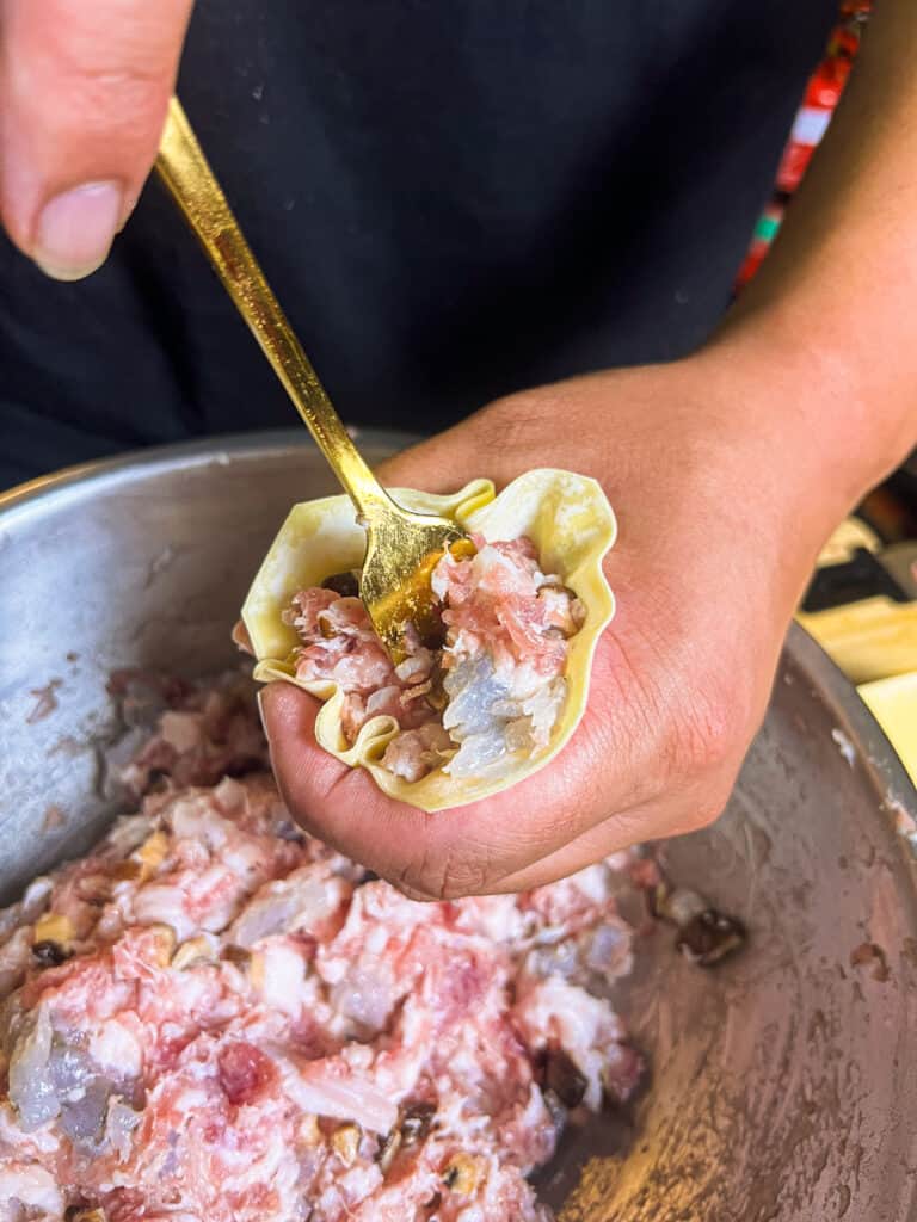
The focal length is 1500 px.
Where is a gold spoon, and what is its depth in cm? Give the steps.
Location: (289, 362)
Endpoints: (166, 117), (436, 630)
Span in the image = sqrt((436 - 166)^2 + (630 - 117)^2) = 580 px
Actual span ≈ 8.9 cm
Depth = focal length * actual span / span in the image = 1500 * 8.9 / 580 = 23.0 cm
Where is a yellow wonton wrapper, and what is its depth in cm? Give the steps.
Location: (477, 510)
Endpoints: (257, 674), (613, 539)
Span in the image = sqrt((613 - 257)^2 + (674 - 539)^2) = 381 px
Actual span ≈ 6.2 cm
Depth = focal length * actual span / span in the image = 1500 * 6.2 / 381 = 24.4 cm
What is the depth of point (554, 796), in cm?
22.5
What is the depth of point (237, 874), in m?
0.30
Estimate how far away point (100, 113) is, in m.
0.17
